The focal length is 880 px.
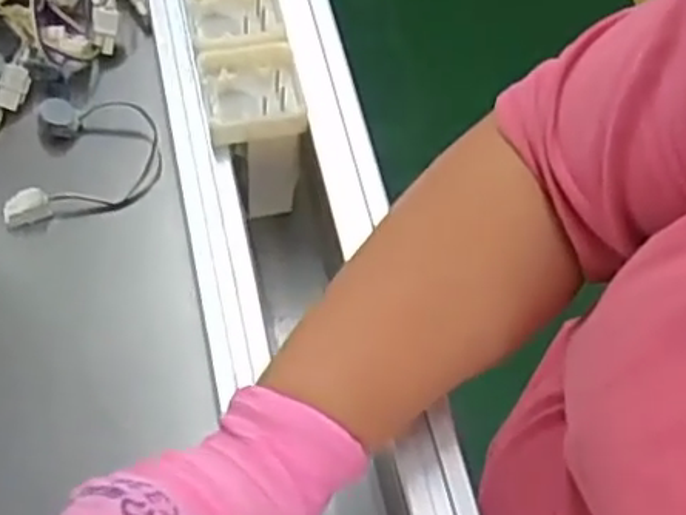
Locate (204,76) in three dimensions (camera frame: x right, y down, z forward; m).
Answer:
(-0.075, -0.098, 0.474)

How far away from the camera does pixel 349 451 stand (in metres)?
0.323

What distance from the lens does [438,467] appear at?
0.391 metres

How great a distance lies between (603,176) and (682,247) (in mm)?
53

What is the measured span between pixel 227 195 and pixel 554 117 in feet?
0.629

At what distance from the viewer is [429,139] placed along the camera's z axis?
168.4 centimetres

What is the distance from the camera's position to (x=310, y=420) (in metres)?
0.320

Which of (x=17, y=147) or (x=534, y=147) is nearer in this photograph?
(x=534, y=147)

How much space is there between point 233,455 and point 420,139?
1387mm

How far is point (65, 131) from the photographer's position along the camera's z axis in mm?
628

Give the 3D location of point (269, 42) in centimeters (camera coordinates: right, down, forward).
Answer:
(-4.1, -11.8, 48.4)

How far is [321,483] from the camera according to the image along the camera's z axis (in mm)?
316

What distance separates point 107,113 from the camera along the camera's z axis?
0.637m

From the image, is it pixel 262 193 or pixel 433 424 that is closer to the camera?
pixel 433 424

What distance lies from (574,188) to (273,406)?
0.138 m

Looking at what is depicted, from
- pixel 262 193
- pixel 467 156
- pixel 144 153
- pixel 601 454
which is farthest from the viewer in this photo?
pixel 144 153

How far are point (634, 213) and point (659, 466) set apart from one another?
9.1 centimetres

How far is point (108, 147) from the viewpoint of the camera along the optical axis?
0.653m

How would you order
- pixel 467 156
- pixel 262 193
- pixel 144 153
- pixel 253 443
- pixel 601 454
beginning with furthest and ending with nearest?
1. pixel 144 153
2. pixel 262 193
3. pixel 467 156
4. pixel 253 443
5. pixel 601 454

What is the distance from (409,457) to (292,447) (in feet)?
0.311

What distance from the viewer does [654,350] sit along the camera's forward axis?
10.15 inches

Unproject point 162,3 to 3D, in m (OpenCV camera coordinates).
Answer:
(-0.106, -0.149, 0.516)

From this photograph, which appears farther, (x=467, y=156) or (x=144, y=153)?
(x=144, y=153)
